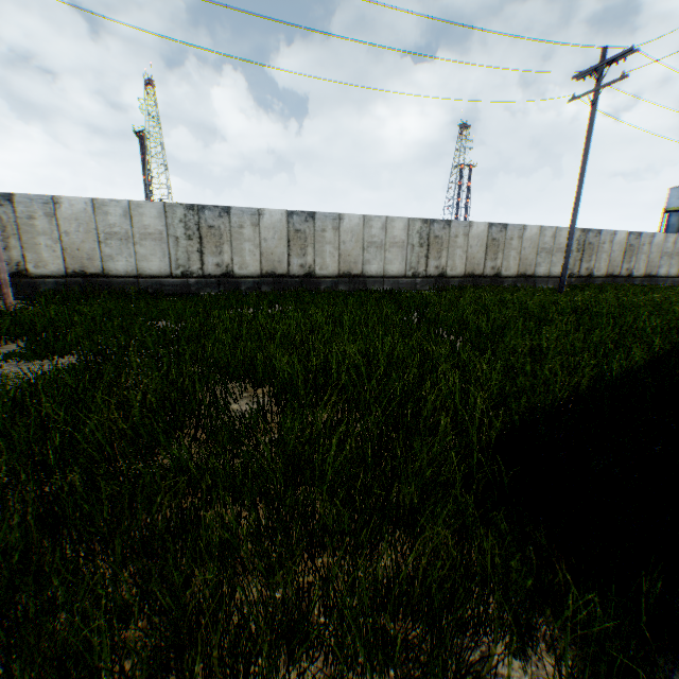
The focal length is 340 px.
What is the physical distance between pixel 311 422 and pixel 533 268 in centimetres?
2098

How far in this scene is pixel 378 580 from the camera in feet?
5.94

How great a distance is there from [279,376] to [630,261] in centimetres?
2769

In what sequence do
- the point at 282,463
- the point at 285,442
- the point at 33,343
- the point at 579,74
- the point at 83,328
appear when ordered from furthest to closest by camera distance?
the point at 579,74 → the point at 83,328 → the point at 33,343 → the point at 285,442 → the point at 282,463

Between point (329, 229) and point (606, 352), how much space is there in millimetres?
12414

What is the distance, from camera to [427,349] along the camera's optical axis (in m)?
6.23

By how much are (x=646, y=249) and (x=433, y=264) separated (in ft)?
54.2

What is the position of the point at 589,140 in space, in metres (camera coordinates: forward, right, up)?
(13.98, 10.29, 8.19)

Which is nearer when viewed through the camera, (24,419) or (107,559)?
(107,559)

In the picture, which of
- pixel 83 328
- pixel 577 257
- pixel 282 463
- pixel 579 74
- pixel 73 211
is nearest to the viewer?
pixel 282 463

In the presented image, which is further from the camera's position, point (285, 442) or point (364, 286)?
point (364, 286)

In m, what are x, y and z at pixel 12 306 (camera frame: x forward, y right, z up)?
(9.28, -8.95, 0.91)

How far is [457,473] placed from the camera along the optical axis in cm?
267

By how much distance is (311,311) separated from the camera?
8.75 meters

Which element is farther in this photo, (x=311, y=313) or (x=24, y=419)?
(x=311, y=313)

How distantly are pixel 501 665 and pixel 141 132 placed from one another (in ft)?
297

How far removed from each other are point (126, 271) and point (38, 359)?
900cm

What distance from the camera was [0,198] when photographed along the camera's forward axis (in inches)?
471

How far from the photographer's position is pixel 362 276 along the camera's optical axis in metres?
16.9

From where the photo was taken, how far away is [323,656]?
1.67m

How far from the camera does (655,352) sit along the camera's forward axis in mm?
5547

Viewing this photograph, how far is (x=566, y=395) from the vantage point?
161 inches

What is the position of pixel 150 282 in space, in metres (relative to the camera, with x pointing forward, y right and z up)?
(14.00, -7.81, 2.34)
